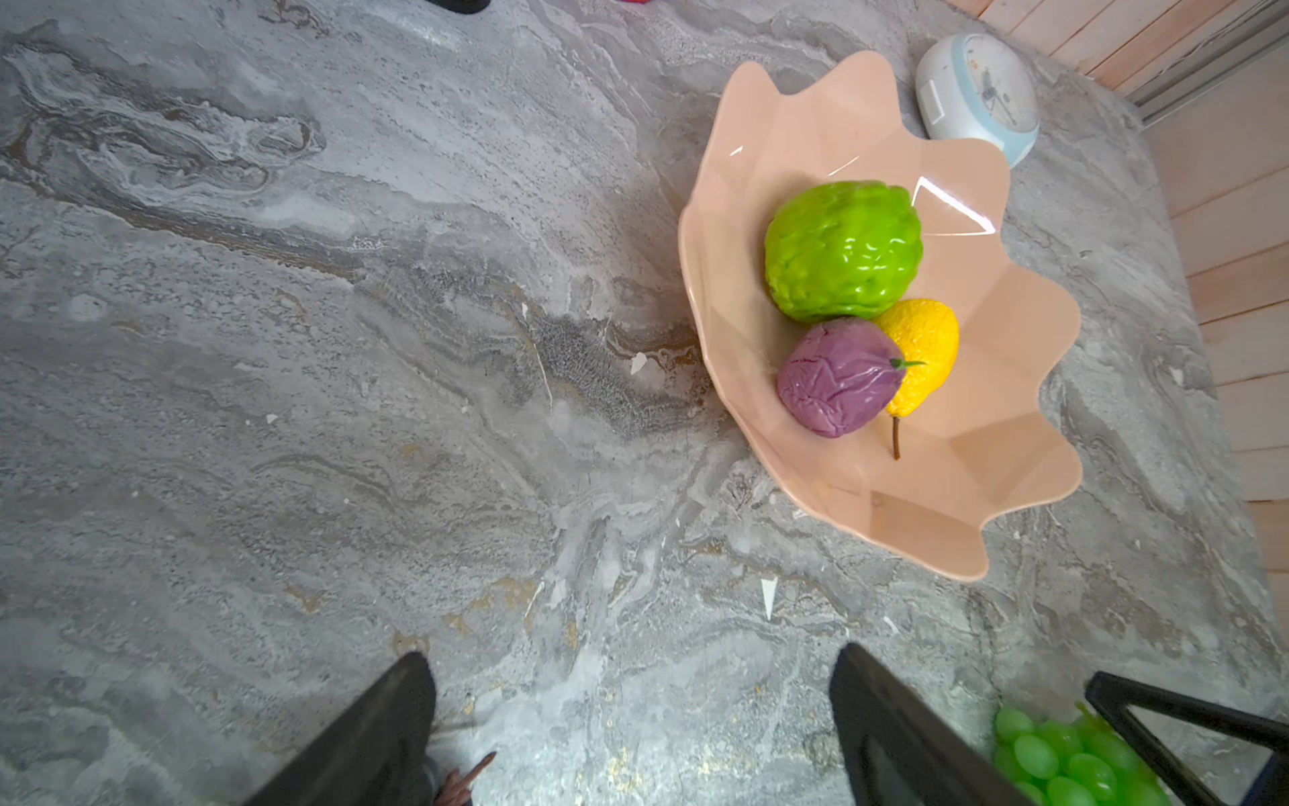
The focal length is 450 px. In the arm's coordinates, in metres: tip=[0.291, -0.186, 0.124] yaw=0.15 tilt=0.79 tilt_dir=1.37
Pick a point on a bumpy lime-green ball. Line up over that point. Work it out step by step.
Bumpy lime-green ball: pixel (843, 236)
Spot straight below the gripper: (540, 608)
Offset right in the image ≈ 0.121 m
Offset up in the image ≈ 0.154 m
Image right, in the arm's axes = (cos(yaw), sin(yaw)) = (cos(0.15), sin(0.15)) = (0.989, 0.149)
Image up, in the arm's axes = (-sin(yaw), cos(yaw)) = (-0.149, 0.989)
Move = offset right × image right + offset up × image up = 0.121 × (0.989, 0.149) + 0.154 × (-0.149, 0.989) = (0.097, 0.170) m
New position = tip + move = (0.291, -0.186) + (0.097, 0.170) = (0.388, -0.016) m
Distance to move = √(0.097² + 0.170²) = 0.196 m
Already lined up (within 0.02 m)? 0.196 ≥ 0.02, so no
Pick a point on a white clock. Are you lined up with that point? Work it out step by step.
White clock: pixel (977, 99)
Spot straight below the gripper: (540, 608)
Offset right in the image ≈ 0.298 m
Offset up in the image ≈ 0.321 m
Image right, in the arm's axes = (cos(yaw), sin(yaw)) = (cos(0.15), sin(0.15)) = (0.989, 0.149)
Image up, in the arm's axes = (-sin(yaw), cos(yaw)) = (-0.149, 0.989)
Move = offset right × image right + offset up × image up = 0.298 × (0.989, 0.149) + 0.321 × (-0.149, 0.989) = (0.247, 0.362) m
New position = tip + move = (0.291, -0.186) + (0.247, 0.362) = (0.538, 0.176) m
Distance to move = √(0.247² + 0.362²) = 0.438 m
Lined up (within 0.02 m)? 0.438 ≥ 0.02, so no
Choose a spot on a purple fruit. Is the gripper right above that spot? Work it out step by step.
Purple fruit: pixel (843, 371)
Spot straight below the gripper: (540, 608)
Offset right in the image ≈ 0.129 m
Offset up in the image ≈ 0.099 m
Image right, in the arm's axes = (cos(yaw), sin(yaw)) = (cos(0.15), sin(0.15)) = (0.989, 0.149)
Image up, in the arm's axes = (-sin(yaw), cos(yaw)) = (-0.149, 0.989)
Move = offset right × image right + offset up × image up = 0.129 × (0.989, 0.149) + 0.099 × (-0.149, 0.989) = (0.113, 0.117) m
New position = tip + move = (0.291, -0.186) + (0.113, 0.117) = (0.404, -0.069) m
Distance to move = √(0.113² + 0.117²) = 0.163 m
Lined up (within 0.02 m)? 0.163 ≥ 0.02, so no
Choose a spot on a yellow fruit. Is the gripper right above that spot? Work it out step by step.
Yellow fruit: pixel (920, 323)
Spot straight below the gripper: (540, 608)
Offset right in the image ≈ 0.186 m
Offset up in the image ≈ 0.131 m
Image right, in the arm's axes = (cos(yaw), sin(yaw)) = (cos(0.15), sin(0.15)) = (0.989, 0.149)
Image up, in the arm's axes = (-sin(yaw), cos(yaw)) = (-0.149, 0.989)
Move = offset right × image right + offset up × image up = 0.186 × (0.989, 0.149) + 0.131 × (-0.149, 0.989) = (0.164, 0.157) m
New position = tip + move = (0.291, -0.186) + (0.164, 0.157) = (0.455, -0.029) m
Distance to move = √(0.164² + 0.157²) = 0.227 m
Lined up (within 0.02 m)? 0.227 ≥ 0.02, so no
